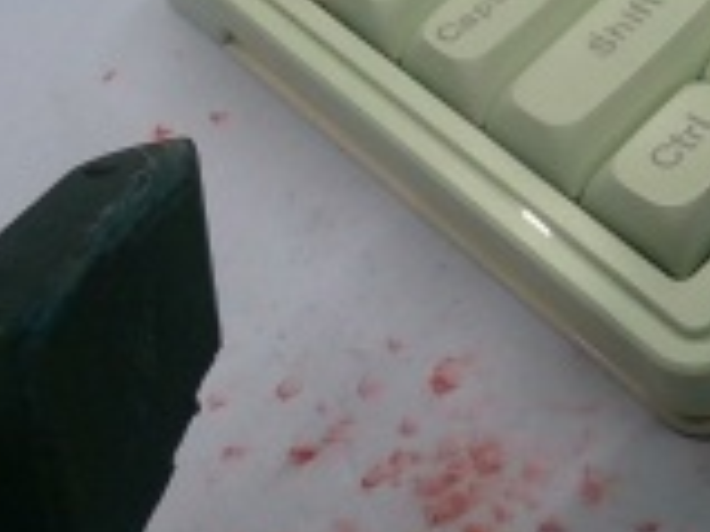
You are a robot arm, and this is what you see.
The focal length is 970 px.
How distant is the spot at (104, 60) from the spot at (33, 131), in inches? It comes to 0.8 inches.
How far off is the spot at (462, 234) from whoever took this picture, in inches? Its depth is about 5.8 inches.
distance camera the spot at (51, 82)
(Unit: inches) The camera is 8.5 inches from the spot at (51, 82).
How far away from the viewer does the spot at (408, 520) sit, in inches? Close to 5.4 inches.
